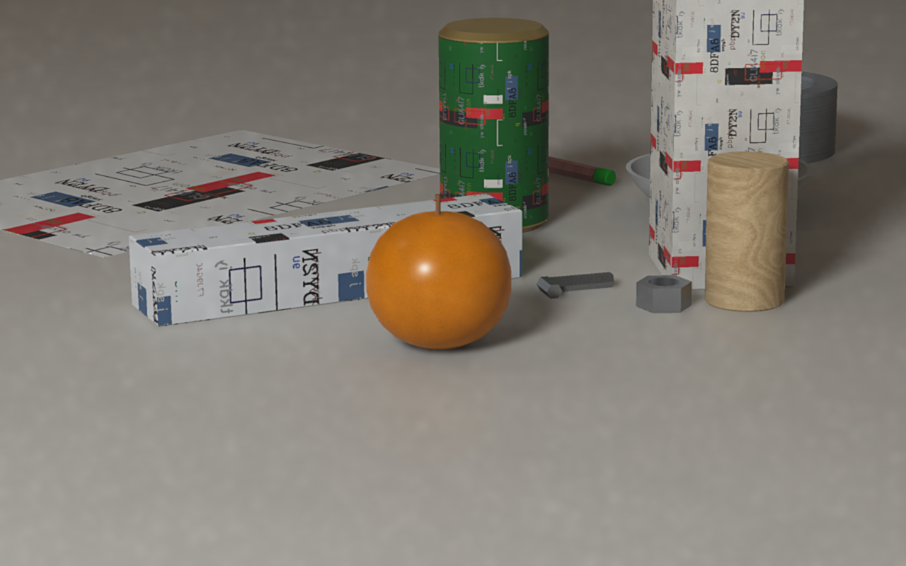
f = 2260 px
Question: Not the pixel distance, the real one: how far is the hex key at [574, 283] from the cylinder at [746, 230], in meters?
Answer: 0.10

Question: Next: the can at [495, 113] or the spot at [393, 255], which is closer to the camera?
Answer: spot at [393, 255]

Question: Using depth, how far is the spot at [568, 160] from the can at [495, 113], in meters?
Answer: 0.23

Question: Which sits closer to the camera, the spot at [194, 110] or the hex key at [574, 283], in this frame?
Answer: hex key at [574, 283]

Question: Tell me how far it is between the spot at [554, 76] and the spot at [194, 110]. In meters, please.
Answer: 0.31

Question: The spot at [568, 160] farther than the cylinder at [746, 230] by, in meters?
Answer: 0.37

